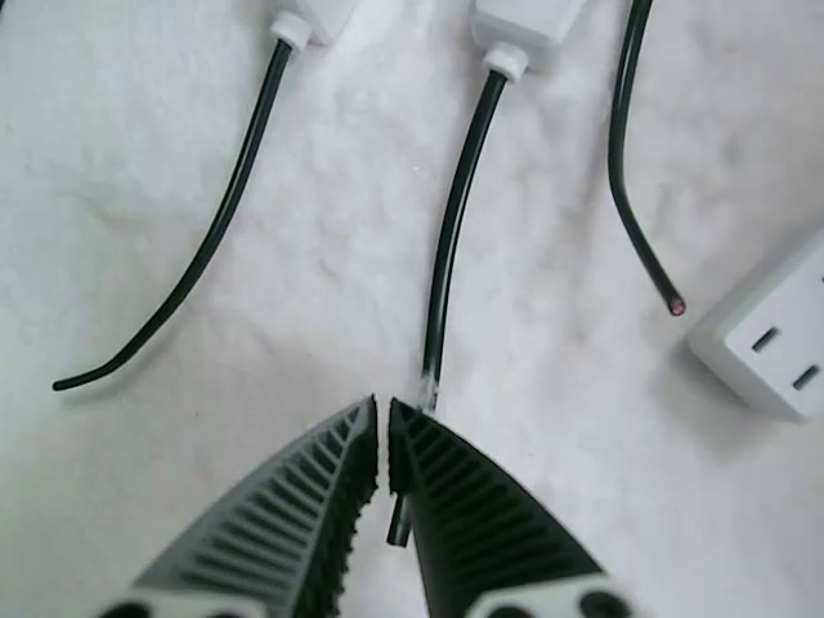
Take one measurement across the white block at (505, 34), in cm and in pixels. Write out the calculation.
Actual span: about 2.4 cm
Opposite edges: (471, 34), (567, 34)
Span in pixels = 567 - 471 = 96 px
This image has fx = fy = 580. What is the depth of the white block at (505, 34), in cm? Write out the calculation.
Distance = focal length * actual span / span in pixels = 580 * 2.4 / 96 = 14.5 cm
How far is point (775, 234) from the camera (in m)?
0.14
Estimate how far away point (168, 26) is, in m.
0.17
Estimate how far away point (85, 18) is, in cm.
17.7
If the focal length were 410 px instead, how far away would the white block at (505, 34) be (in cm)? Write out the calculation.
Distance = focal length * actual span / span in pixels = 410 * 2.4 / 96 = 10.2 cm
